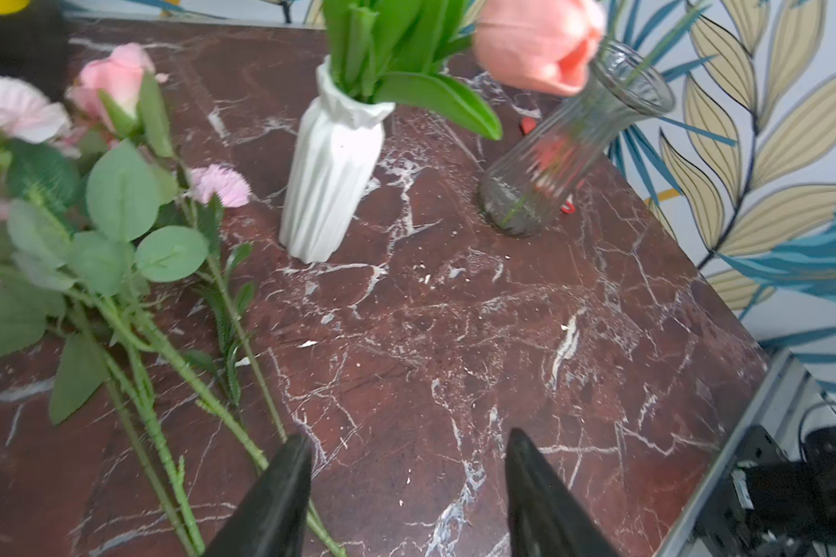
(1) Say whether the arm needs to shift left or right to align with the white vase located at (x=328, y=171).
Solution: left
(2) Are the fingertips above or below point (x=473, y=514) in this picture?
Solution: above
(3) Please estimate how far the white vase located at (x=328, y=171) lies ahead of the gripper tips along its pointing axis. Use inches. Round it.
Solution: 8 inches
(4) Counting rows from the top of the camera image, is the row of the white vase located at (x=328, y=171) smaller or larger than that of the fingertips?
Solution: smaller
